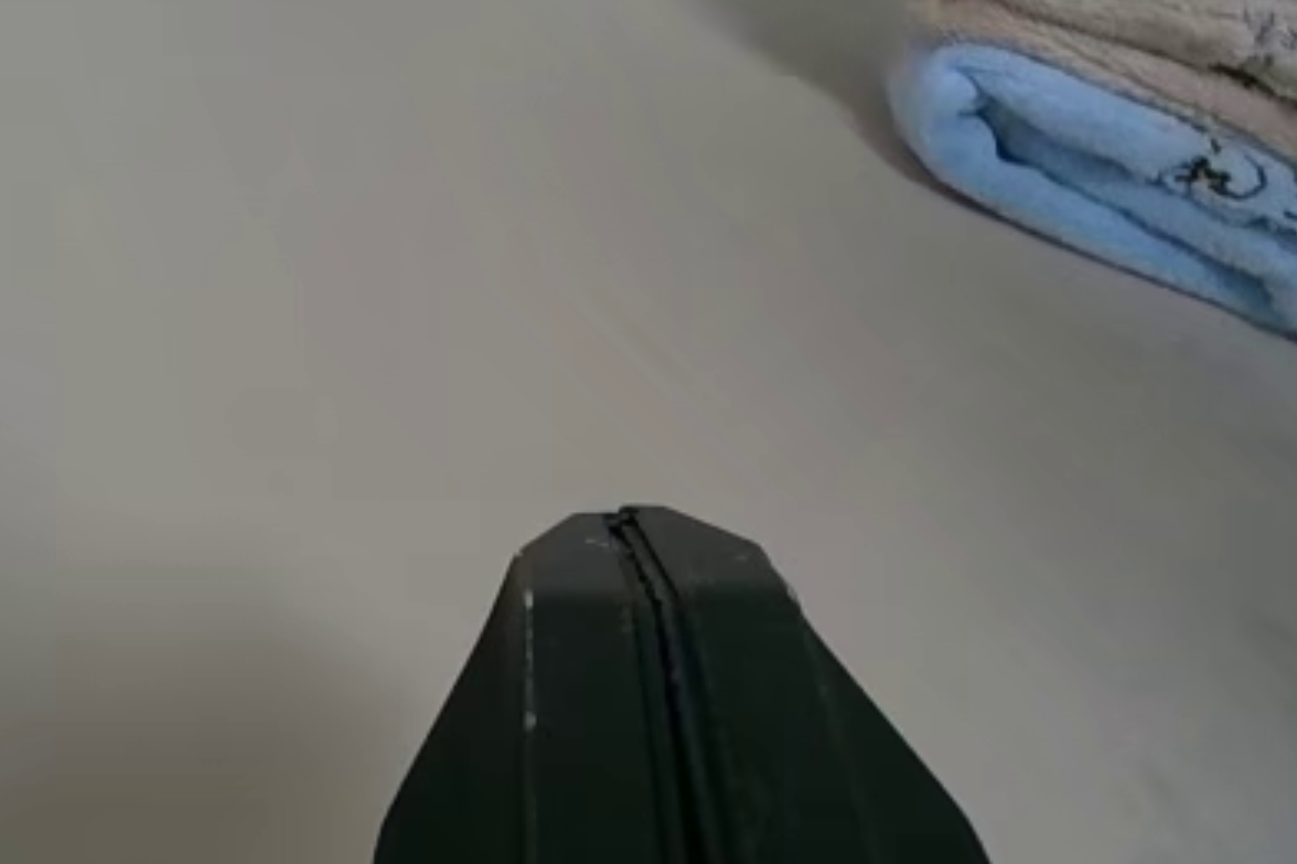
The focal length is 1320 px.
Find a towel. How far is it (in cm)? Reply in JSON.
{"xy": [1100, 173], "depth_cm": 36.4}
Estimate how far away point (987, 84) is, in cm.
35.5
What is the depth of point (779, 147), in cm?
35.3
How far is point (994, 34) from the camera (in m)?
0.353
